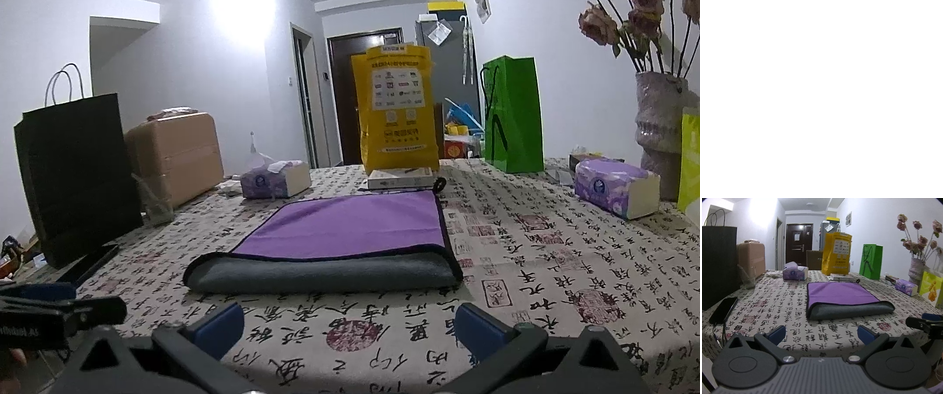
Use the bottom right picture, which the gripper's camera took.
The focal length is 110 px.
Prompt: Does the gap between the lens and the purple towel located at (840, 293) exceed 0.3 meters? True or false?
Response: true

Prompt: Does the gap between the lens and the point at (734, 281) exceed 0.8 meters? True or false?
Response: false

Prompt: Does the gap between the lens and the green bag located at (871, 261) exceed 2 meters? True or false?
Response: false

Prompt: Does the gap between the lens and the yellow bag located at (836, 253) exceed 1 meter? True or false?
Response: false

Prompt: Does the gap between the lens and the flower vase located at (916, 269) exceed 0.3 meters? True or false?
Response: true

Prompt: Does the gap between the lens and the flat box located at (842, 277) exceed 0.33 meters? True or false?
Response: true

